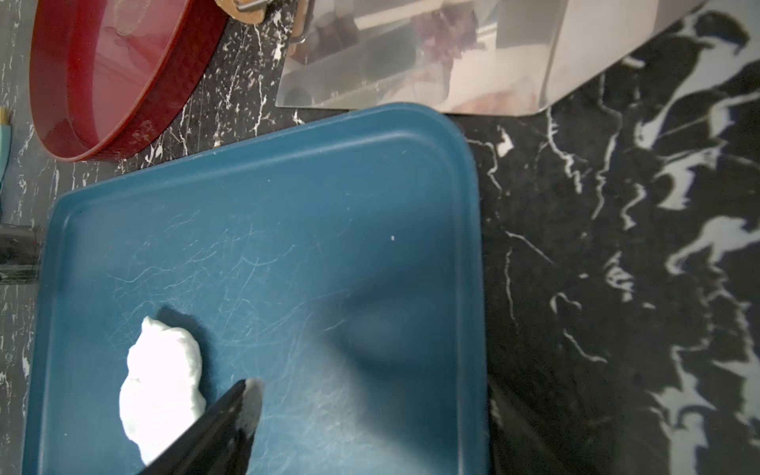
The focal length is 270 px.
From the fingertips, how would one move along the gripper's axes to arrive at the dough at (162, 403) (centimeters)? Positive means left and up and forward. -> 12.1, -6.1, 3.6
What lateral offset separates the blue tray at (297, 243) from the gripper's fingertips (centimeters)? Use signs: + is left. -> 3.8
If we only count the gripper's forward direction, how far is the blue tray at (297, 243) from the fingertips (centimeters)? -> 6.0
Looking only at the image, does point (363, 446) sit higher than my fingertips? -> no
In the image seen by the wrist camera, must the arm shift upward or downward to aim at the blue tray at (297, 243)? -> up
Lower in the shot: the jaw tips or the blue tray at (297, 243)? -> the jaw tips
